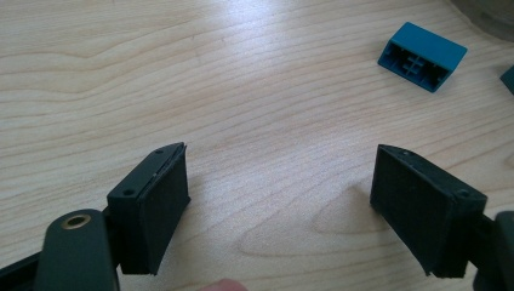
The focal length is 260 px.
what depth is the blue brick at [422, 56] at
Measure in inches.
Maybe 4.8 inches.
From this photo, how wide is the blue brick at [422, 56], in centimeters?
The blue brick at [422, 56]: about 3.1 centimeters.
